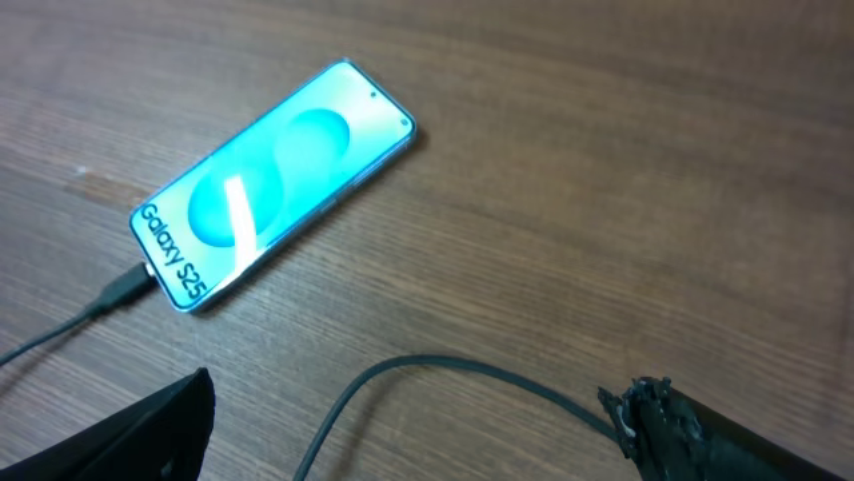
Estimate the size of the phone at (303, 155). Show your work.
Real size ~ 14.5 cm
Edge pixels: (153, 269), (386, 93)
Apparent size = sqrt((386 - 153)**2 + (269 - 93)**2) = 292 px
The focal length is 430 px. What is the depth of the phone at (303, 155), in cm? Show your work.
Depth = focal length * real size / apparent size = 430 * 14.5 / 292 = 21.4 cm
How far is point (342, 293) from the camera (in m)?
0.201
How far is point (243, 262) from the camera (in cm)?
20.2
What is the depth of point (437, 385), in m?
0.182
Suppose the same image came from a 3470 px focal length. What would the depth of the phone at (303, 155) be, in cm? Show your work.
Depth = focal length * real size / apparent size = 3470 * 14.5 / 292 = 172.3 cm
